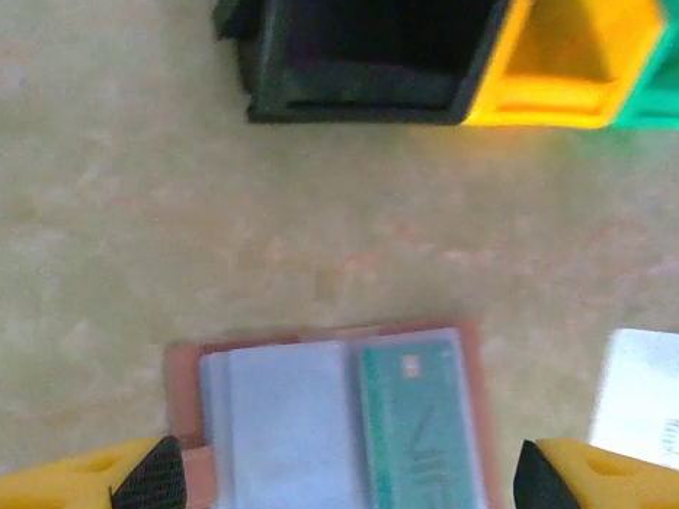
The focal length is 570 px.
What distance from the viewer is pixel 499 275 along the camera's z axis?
329 mm

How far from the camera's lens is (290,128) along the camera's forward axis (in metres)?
0.284

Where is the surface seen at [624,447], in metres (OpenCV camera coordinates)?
(0.087, 0.058, 0.172)

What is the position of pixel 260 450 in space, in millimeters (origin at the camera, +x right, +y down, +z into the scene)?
(-31, 78, 229)

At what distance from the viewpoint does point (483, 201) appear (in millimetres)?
335

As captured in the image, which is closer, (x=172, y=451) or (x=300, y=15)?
(x=172, y=451)

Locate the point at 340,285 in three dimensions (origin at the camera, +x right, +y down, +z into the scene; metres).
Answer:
(0.001, 0.015, 0.279)

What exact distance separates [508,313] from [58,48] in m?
0.261

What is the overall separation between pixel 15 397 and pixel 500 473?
0.231m

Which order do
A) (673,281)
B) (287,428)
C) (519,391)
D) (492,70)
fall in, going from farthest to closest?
(673,281), (519,391), (492,70), (287,428)

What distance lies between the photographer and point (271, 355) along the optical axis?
0.789 feet

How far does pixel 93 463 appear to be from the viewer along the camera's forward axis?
7.9 cm

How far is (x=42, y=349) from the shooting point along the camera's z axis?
8.41 inches

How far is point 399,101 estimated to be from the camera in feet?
0.902

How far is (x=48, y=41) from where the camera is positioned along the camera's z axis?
23.8cm

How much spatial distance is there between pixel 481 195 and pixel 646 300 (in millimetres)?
152

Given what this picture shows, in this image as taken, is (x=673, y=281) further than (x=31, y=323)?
Yes

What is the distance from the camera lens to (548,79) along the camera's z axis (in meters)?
0.313

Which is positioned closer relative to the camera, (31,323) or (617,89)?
(31,323)

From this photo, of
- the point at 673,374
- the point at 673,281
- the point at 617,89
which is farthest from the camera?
the point at 673,281

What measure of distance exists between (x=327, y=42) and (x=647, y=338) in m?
0.213

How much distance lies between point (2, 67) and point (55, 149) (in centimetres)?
3.8

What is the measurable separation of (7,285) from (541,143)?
0.313 meters
